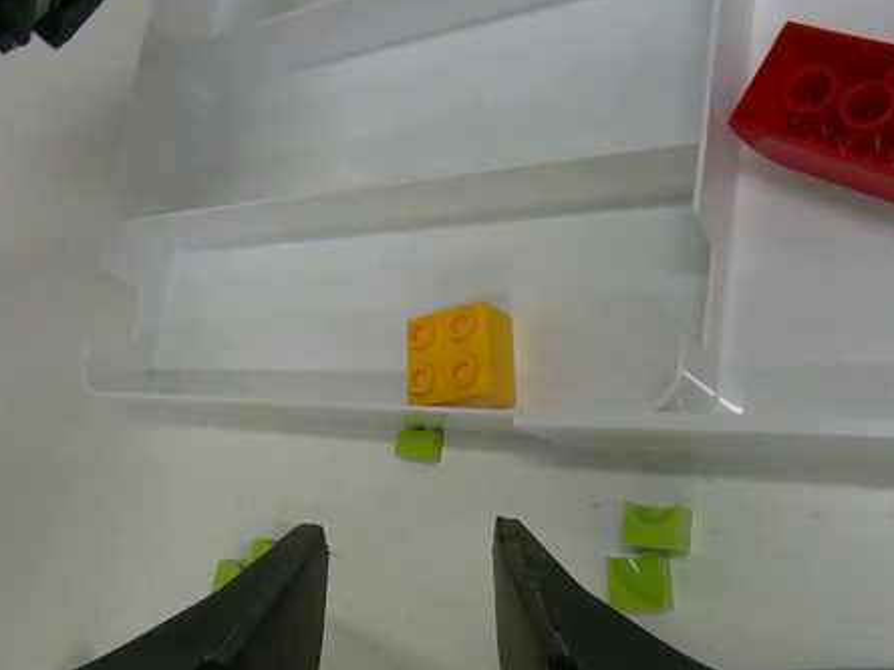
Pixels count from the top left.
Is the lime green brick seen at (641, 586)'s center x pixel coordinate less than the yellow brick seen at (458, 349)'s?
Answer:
no
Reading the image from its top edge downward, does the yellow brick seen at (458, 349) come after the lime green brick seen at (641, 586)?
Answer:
no
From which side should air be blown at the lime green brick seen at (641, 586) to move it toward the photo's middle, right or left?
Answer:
right
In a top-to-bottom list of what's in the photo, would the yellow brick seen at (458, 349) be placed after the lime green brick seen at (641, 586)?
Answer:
no
